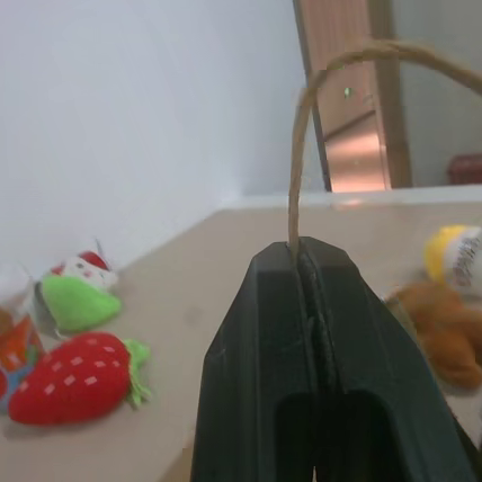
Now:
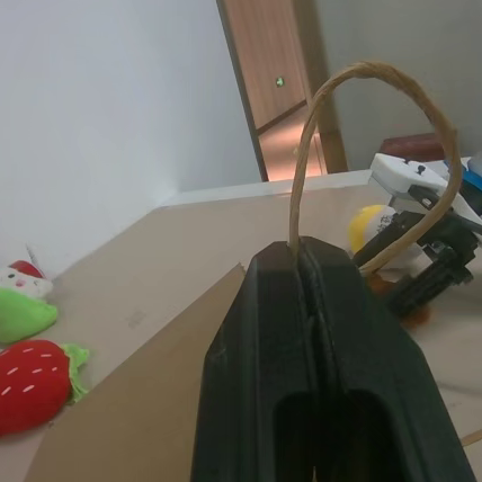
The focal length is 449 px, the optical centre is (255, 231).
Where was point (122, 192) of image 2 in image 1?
[188, 191]
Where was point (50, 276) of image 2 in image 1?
[115, 269]
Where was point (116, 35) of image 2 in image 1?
[194, 38]
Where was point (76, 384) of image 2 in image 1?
[134, 381]
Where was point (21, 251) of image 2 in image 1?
[90, 242]
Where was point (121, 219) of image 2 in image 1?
[184, 218]
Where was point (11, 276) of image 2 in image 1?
[80, 266]
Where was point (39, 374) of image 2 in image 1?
[101, 366]
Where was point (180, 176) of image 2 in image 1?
[245, 180]
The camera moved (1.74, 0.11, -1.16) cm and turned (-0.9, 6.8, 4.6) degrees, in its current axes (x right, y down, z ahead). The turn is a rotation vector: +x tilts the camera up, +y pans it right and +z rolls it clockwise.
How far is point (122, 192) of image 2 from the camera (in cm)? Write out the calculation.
Match in image 1: (188, 191)
Lens distortion: small
Without the rotation = (188, 191) rotated by (0.9, -6.8, -4.6) degrees = (129, 191)
Shift in x = 129 - 122 = 7 px, too small to triangulate
Depth by eye ≈ 86.5 cm
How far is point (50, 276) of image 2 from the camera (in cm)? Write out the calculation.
Match in image 1: (115, 269)
Lens distortion: small
Without the rotation = (115, 269) rotated by (0.9, -6.8, -4.6) degrees = (58, 277)
Shift in x = 58 - 50 = 8 px, too small to triangulate
Depth by eye ≈ 71.5 cm
